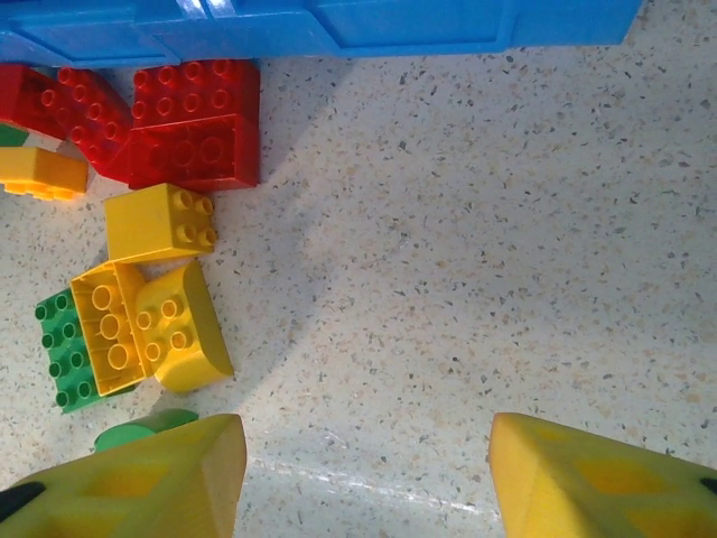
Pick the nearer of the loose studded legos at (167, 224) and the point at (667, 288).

The point at (667, 288), it seems.

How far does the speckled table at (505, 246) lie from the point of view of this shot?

The speckled table at (505, 246) sits about 188 mm away.

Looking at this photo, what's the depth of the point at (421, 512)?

Depth: 193 mm.

